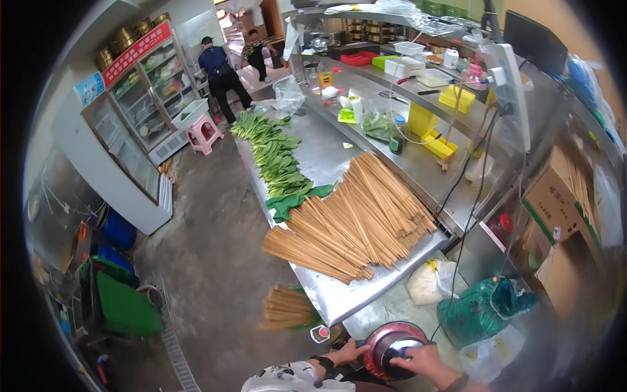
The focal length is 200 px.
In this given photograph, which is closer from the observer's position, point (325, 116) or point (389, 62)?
point (389, 62)

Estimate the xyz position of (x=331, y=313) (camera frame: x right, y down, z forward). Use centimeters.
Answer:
(-0.5, 42.2, 65.1)

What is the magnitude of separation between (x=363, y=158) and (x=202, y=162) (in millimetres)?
2287

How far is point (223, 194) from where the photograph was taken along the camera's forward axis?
74.16 inches

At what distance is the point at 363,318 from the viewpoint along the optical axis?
0.719 m

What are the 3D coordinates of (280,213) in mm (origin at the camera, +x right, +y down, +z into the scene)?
(-219, 65, 823)

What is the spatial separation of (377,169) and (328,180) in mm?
251

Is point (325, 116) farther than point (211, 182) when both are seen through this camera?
No

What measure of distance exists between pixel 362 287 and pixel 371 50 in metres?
1.235

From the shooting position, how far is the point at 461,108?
1.809 ft

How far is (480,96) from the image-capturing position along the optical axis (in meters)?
1.740

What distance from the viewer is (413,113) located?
0.883 meters

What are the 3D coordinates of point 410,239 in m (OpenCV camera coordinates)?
(0.305, 0.162, 0.748)

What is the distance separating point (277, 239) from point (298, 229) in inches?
3.81

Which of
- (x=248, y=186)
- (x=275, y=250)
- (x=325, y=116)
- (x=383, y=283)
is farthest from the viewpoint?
(x=248, y=186)

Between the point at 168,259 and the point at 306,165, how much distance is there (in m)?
1.805

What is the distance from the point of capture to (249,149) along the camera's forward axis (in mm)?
1201

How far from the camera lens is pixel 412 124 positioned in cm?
91.5

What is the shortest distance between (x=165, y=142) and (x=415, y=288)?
3347 millimetres

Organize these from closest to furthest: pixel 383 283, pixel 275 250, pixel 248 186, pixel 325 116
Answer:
pixel 383 283, pixel 275 250, pixel 325 116, pixel 248 186

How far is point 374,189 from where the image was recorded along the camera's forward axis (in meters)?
0.825

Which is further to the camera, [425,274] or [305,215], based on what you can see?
[305,215]

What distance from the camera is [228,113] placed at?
103.52 inches
